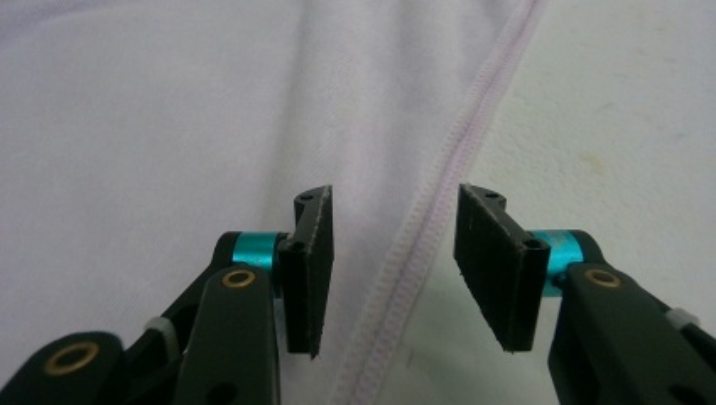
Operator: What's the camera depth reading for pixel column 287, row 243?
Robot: 7.4 centimeters
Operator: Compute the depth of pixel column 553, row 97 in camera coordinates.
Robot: 15.5 centimeters
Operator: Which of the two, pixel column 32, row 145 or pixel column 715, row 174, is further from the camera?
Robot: Pixel column 32, row 145
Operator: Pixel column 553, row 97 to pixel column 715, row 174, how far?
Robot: 6.1 centimeters
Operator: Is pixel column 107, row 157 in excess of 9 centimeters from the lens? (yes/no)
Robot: Yes
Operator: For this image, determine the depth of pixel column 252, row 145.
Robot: 15.5 centimeters
